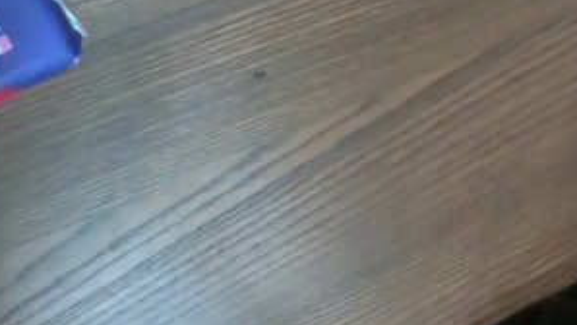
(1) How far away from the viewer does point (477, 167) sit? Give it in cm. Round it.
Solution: Looks like 43cm.
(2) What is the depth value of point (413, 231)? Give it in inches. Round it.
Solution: Roughly 17in from the viewpoint.
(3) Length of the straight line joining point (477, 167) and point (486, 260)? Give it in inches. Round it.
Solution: Looks like 3in.
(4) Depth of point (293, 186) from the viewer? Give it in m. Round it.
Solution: Approximately 0.38m.
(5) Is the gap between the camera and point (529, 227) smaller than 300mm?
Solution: no
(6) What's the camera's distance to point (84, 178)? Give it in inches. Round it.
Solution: Looks like 13in.
